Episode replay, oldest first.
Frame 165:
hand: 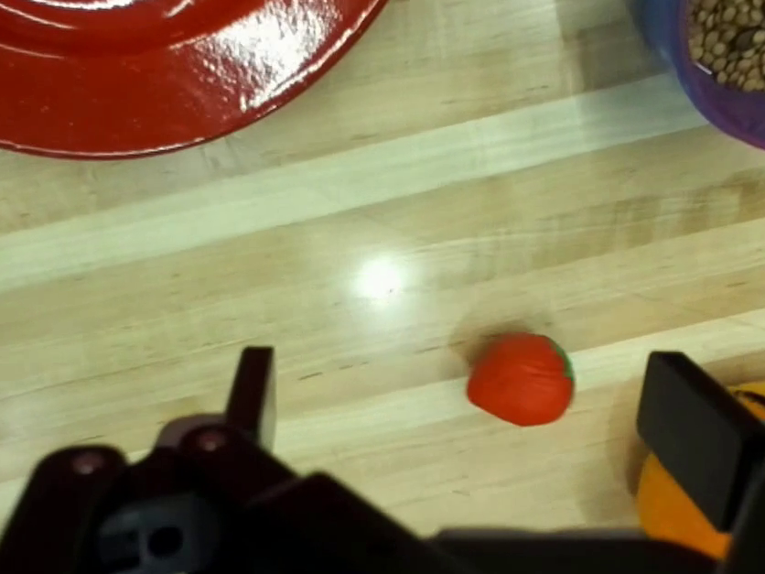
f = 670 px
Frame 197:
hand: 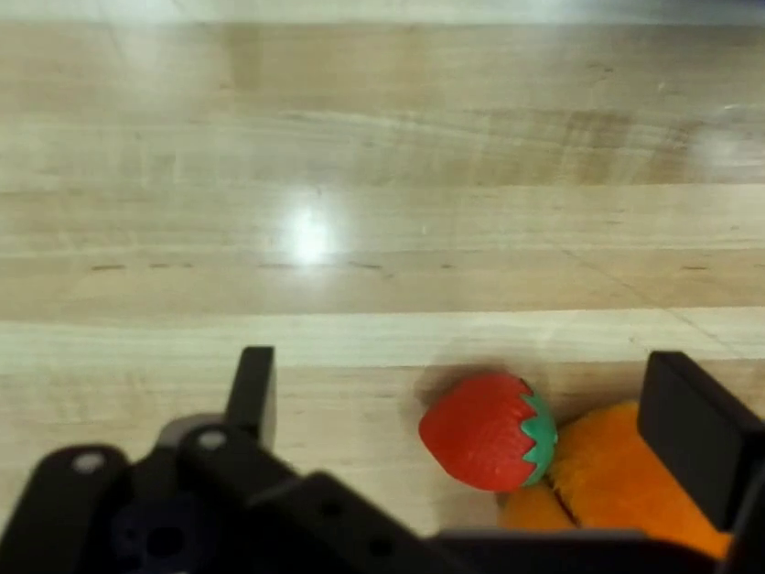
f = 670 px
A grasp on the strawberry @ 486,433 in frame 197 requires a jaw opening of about five centimetres.
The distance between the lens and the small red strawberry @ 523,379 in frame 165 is thirty-one centimetres.
